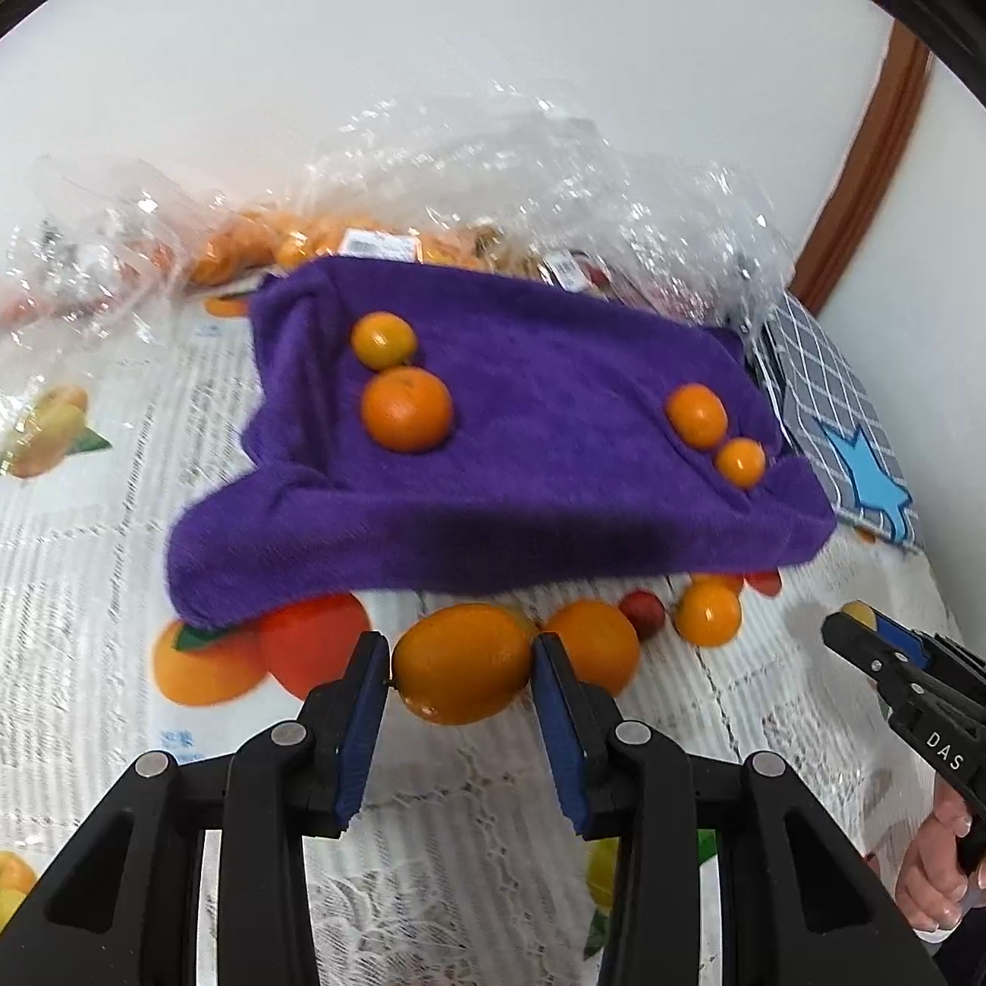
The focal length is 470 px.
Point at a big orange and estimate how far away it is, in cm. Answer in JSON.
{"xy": [405, 402], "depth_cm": 20.0}
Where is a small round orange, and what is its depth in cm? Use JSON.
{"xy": [695, 412], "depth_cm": 25.6}
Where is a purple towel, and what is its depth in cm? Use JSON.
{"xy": [561, 474], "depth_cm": 23.4}
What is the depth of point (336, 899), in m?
0.108
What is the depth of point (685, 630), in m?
0.192
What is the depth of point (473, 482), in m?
0.215
